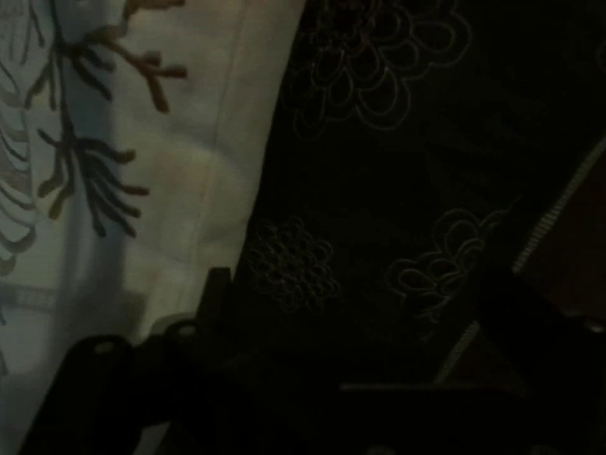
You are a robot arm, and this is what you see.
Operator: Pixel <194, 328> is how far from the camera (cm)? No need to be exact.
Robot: 11 centimeters
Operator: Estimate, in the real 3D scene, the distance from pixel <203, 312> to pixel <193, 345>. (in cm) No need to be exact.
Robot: 2 centimeters
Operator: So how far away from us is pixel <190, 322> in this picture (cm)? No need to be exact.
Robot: 12 centimeters
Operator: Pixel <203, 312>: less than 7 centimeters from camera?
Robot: No
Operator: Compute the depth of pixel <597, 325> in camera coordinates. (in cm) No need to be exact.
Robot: 12 centimeters
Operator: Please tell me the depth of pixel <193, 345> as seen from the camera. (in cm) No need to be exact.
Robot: 11 centimeters
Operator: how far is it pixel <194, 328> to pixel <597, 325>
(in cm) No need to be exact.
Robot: 10 centimeters
